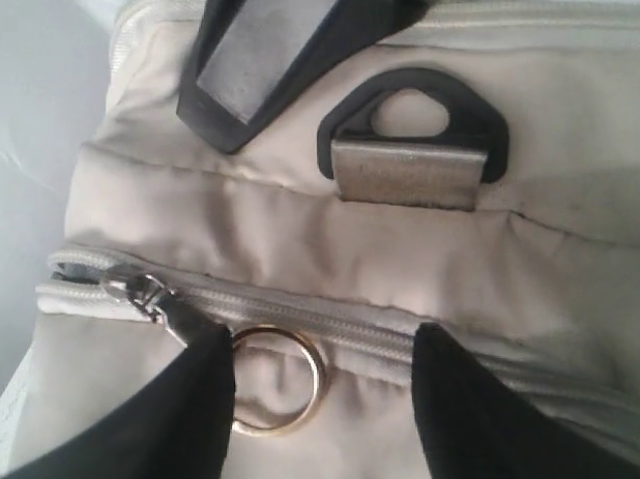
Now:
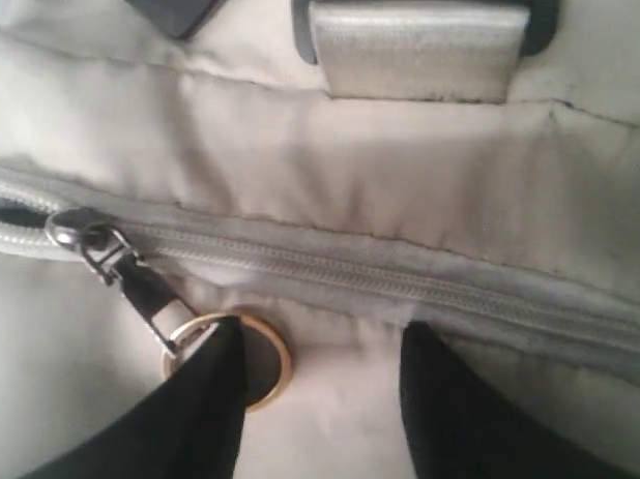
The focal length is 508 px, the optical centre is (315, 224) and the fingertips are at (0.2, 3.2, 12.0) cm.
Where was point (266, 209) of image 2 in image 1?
[282, 280]
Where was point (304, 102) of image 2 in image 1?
[321, 202]
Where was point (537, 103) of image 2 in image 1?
[497, 213]
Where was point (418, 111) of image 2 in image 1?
[408, 212]
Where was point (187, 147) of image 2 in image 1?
[226, 231]
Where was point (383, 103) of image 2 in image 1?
[382, 206]
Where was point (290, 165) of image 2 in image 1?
[306, 246]
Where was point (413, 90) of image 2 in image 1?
[404, 198]
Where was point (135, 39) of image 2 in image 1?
[193, 153]
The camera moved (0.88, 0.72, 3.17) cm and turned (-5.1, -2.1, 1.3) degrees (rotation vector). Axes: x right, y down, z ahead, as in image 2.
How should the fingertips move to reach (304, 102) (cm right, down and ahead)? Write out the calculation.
Same point in image 1: (321, 202)
Lens distortion: small
Corrected for the turn = (321, 202) rotated by (5.1, 2.1, -1.3) degrees = (339, 156)
Disparity in y = 156 - 102 = 54 px
Pixels from centre = 156 - 224 = -68 px
Depth = (focal length × move down - pixels from centre × move ahead) / disparity = (508 × 0.72 - (-68) × 3.17) / 54 = (365.76 - (-215.56)) / 54 = 581.32 / 54 = 10.8 cm
Right of the camera = (x - centre x) × depth / focal length = (304 - 315) × 10.8 / 508 = -0.2 cm
Down from the camera = (y - centre y) × depth / focal length = (102 - 224) × 10.8 / 508 = -2.6 cm
From the fingertips = (right, down, depth) - fingertips = (-0.2, -2.6, 10.8) - (0.2, 3.2, 12.0) = (-0.4, -5.8, -1.2) cm
Would the fingertips close on that exact spot? no
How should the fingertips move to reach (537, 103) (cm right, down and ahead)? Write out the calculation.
Same point in image 1: (497, 213)
Lens distortion: small
Corrected for the turn = (497, 213) rotated by (5.1, 2.1, -1.3) degrees = (519, 163)
Disparity in y = 163 - 103 = 60 px
Pixels from centre = 163 - 224 = -61 px
Depth = (focal length × move down - pixels from centre × move ahead) / disparity = (508 × 0.72 - (-61) × 3.17) / 60 = (365.76 - (-193.37)) / 60 = 559.13 / 60 = 9.3 cm
Right of the camera = (x - centre x) × depth / focal length = (537 - 315) × 9.3 / 508 = 4.1 cm
Down from the camera = (y - centre y) × depth / focal length = (103 - 224) × 9.3 / 508 = -2.2 cm
From the fingertips = (right, down, depth) - fingertips = (4.1, -2.2, 9.3) - (0.2, 3.2, 12.0) = (3.9, -5.4, -2.7) cm
Would the fingertips close on that exact spot? no
